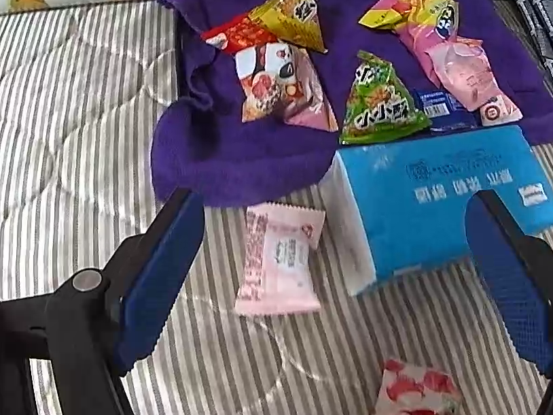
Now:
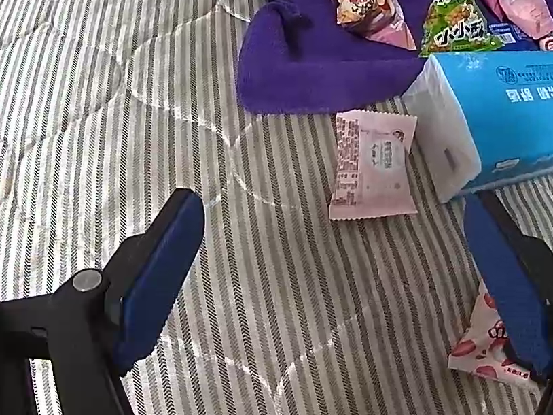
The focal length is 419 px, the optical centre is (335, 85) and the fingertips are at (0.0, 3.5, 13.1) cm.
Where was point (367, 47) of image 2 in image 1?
[284, 133]
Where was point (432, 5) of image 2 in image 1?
[354, 84]
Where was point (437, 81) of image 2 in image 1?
[342, 181]
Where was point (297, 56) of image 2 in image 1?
[209, 149]
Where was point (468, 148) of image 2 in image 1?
[365, 255]
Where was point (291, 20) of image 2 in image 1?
[205, 112]
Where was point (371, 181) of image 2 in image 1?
[274, 280]
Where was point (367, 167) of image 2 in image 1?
[271, 265]
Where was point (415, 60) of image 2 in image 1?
[326, 151]
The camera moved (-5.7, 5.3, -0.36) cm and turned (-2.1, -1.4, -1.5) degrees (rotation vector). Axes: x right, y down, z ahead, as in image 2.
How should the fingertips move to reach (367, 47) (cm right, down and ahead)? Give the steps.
Match in image 1: (284, 133)
Lens distortion: small
Corrected for the turn = (284, 133) rotated by (2.1, 1.4, 1.5) degrees = (293, 116)
Disparity in x = 293 - 367 = -74 px
Pixels from centre = 293 - 335 = -42 px
Depth = (focal length * move right - pixels from centre * move ahead) / disparity = (419 * (-5.7) - (-42) * (-0.36)) / (-74) = (-2388.3 - 15.12) / (-74) = -2403.42 / (-74) = 32.5 cm
Right of the camera = (x - centre x) * depth / focal length = (367 - 335) * 32.5 / 419 = 2.5 cm
Down from the camera = (y - centre y) * depth / focal length = (47 - 85) * 32.5 / 419 = -2.9 cm
Offset = (right, down, depth) - fingertips = (2.5, -2.9, 32.5) - (0.0, 3.5, 13.1) = (2.5, -6.4, 19.4) cm
Would the fingertips close on that exact spot? no
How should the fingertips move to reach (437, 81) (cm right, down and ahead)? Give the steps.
Match in image 1: (342, 181)
Lens distortion: small
Corrected for the turn = (342, 181) rotated by (2.1, 1.4, 1.5) degrees = (350, 165)
Disparity in x = 350 - 437 = -87 px
Pixels from centre = 350 - 335 = 15 px
Depth = (focal length * move right - pixels from centre * move ahead) / disparity = (419 * (-5.7) - 15 * (-0.36)) / (-87) = (-2388.3 - (-5.4)) / (-87) = -2382.9 / (-87) = 27.4 cm
Right of the camera = (x - centre x) * depth / focal length = (437 - 335) * 27.4 / 419 = 6.7 cm
Down from the camera = (y - centre y) * depth / focal length = (81 - 85) * 27.4 / 419 = -0.3 cm
Offset = (right, down, depth) - fingertips = (6.7, -0.3, 27.4) - (0.0, 3.5, 13.1) = (6.7, -3.8, 14.3) cm
Would the fingertips close on that exact spot? no
